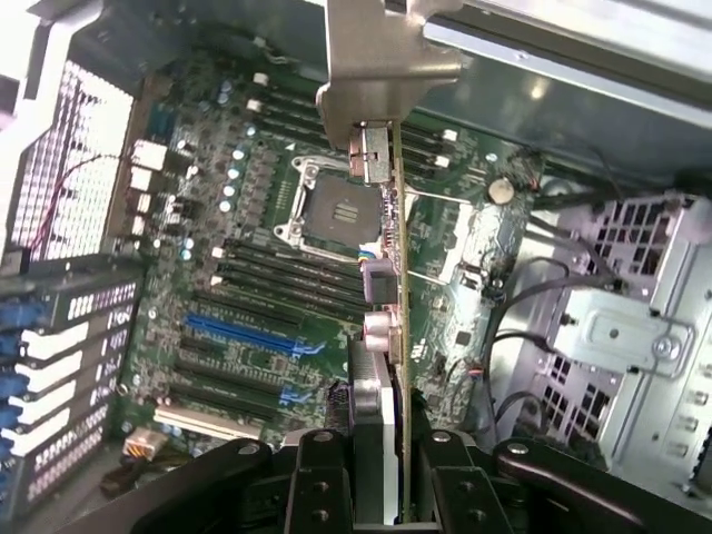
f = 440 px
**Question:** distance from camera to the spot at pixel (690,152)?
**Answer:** Somewhere near 25.0 centimeters.

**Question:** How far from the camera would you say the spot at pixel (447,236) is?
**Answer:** Estimated at 35.1 centimeters.

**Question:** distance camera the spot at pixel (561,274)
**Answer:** Approximately 36.1 centimeters.

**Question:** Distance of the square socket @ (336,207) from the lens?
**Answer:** Maybe 34.4 centimeters.

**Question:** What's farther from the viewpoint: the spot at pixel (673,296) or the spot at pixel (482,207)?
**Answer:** I'd go with the spot at pixel (482,207).

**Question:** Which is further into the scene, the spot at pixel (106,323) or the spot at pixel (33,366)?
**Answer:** The spot at pixel (106,323), it's more distant.

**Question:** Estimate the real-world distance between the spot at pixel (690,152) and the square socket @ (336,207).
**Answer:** I get 22.9 centimeters.

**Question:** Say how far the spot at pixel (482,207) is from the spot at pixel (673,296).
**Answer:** Roughly 14.1 centimeters.

